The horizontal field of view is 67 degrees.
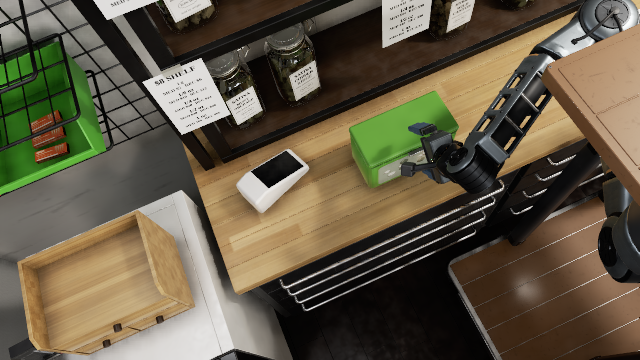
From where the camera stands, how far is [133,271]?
3.364 ft

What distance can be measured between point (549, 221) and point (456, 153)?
4.107 ft

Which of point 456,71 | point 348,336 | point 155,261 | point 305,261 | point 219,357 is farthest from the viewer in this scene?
point 348,336

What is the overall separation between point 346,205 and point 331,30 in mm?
554

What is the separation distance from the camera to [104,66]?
1246 millimetres

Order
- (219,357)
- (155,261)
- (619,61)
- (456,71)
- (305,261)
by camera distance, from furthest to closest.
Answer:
1. (456,71)
2. (305,261)
3. (219,357)
4. (155,261)
5. (619,61)

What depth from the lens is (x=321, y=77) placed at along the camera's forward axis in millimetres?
1387

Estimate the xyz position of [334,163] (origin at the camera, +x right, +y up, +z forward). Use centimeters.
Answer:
(3.9, 4.5, 130.7)

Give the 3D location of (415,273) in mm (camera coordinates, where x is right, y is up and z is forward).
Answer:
(401, -393, 2021)

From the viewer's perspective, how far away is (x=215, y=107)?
1109 millimetres

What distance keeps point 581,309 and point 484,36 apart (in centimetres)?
108.3

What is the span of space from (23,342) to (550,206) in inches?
56.49

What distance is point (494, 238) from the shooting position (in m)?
2.043

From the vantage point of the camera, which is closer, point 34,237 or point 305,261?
point 305,261

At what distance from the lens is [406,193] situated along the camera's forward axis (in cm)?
125.1

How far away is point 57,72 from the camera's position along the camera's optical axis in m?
1.148

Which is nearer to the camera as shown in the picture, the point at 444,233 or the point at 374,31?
the point at 374,31

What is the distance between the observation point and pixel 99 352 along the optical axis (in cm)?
111.5

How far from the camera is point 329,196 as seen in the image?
1.271 m

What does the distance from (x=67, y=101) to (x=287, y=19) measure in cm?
58.7

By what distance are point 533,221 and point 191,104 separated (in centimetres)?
118.8

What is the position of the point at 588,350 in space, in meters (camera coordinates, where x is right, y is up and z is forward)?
(0.955, -0.606, 1.711)

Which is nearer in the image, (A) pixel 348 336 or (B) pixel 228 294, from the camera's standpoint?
(B) pixel 228 294
